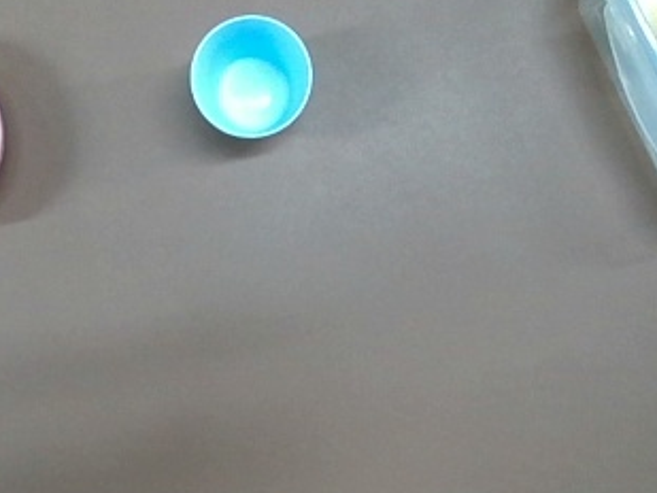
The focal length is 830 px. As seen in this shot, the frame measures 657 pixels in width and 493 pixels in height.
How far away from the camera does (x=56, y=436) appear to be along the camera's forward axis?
23.52 inches

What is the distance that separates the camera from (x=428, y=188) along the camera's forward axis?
60.7 centimetres

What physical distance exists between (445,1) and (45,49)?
11.36 inches

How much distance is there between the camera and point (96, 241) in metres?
0.59

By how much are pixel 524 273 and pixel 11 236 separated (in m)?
0.38

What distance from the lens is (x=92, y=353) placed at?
1.956ft

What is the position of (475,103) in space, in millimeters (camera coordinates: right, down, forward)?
(104, -102, 606)

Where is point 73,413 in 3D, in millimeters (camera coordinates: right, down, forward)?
(-191, 125, 597)

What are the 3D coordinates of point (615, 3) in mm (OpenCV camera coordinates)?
(181, -154, 544)

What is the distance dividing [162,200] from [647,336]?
1.212 feet

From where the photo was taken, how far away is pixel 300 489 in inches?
24.05

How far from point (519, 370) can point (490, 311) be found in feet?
0.16

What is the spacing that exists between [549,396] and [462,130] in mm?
206

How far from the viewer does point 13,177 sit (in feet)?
1.92

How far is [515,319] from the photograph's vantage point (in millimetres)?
615

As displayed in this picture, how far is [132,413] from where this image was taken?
600 millimetres

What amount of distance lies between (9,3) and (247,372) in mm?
319

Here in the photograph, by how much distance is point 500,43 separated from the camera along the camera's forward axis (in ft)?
1.99
